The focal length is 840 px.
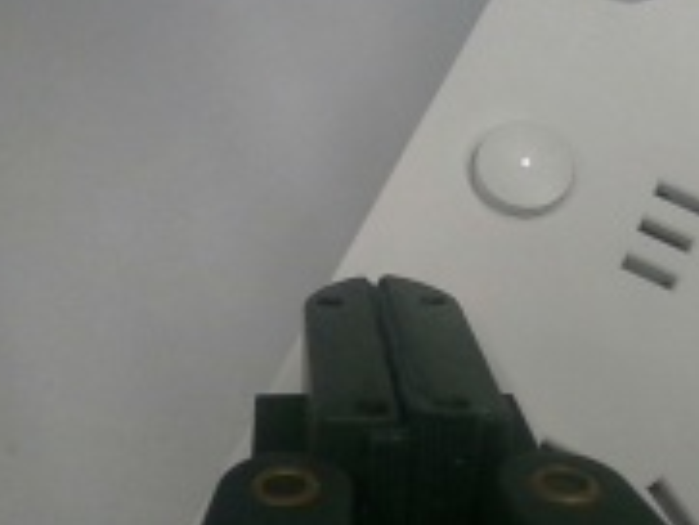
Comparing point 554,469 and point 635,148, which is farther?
point 635,148

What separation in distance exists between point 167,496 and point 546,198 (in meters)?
0.078

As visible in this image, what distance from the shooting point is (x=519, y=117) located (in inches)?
5.16

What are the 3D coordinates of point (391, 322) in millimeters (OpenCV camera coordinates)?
(4, 6, 90)

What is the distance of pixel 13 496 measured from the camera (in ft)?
0.448

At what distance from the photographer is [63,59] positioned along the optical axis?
0.168 metres

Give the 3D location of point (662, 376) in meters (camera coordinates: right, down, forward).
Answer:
(0.042, 0.016, 0.117)

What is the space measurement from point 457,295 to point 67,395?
0.071 metres

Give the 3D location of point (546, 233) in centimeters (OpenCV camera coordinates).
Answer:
(2.8, -0.4, 12.4)

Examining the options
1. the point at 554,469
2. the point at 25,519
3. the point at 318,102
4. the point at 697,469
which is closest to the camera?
the point at 554,469

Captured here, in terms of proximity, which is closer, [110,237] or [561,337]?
[561,337]

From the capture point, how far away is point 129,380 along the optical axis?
14.5cm

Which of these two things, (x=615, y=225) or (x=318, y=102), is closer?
(x=615, y=225)

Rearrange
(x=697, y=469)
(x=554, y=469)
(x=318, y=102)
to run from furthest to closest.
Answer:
(x=318, y=102)
(x=697, y=469)
(x=554, y=469)

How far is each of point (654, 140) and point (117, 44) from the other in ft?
0.342

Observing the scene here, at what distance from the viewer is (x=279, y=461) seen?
7.2 centimetres

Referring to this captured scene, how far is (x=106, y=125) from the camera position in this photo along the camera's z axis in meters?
0.163

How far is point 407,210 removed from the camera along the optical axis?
4.92 inches

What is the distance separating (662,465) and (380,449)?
5.7 centimetres

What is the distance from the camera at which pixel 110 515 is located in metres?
0.136

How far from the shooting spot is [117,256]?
153 millimetres

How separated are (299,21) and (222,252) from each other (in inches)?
2.09
